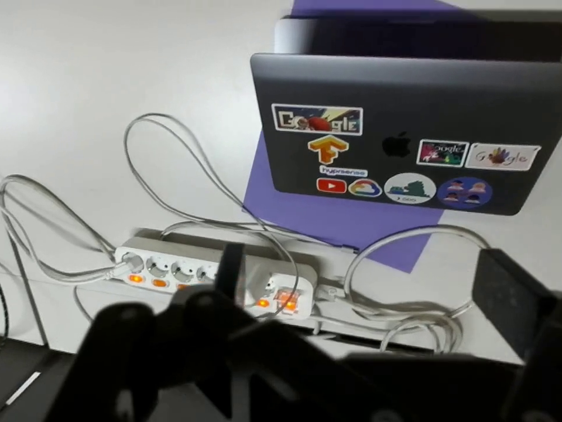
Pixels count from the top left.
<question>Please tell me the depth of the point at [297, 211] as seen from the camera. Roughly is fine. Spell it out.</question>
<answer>sixty-one centimetres</answer>
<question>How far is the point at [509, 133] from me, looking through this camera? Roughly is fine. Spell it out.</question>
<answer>forty-two centimetres</answer>
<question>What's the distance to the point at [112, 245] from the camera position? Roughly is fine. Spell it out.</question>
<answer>seventy-three centimetres</answer>
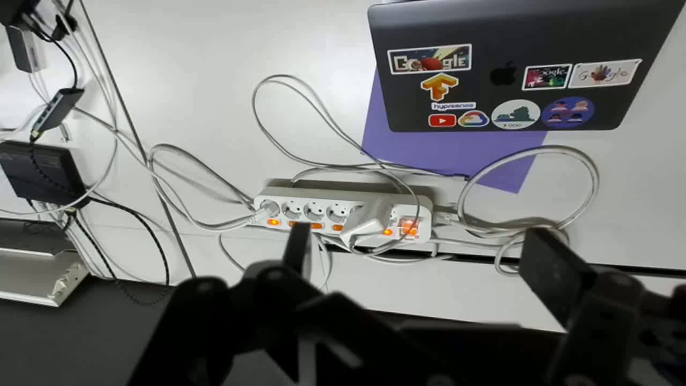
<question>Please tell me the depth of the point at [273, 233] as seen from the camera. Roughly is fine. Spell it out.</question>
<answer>eighty centimetres</answer>
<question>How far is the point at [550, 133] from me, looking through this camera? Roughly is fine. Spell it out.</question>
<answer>fifty-six centimetres</answer>
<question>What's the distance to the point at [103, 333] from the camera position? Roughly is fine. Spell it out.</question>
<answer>ninety-three centimetres</answer>
